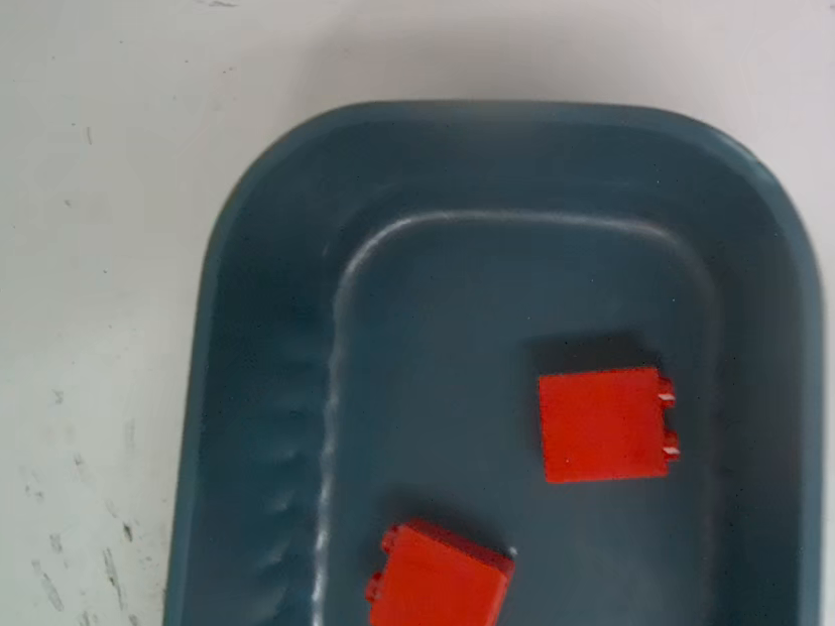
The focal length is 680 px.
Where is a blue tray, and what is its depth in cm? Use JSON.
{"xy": [245, 358], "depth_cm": 19.9}
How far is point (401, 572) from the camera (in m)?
0.221
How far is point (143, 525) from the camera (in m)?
0.253
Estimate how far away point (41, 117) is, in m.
0.275
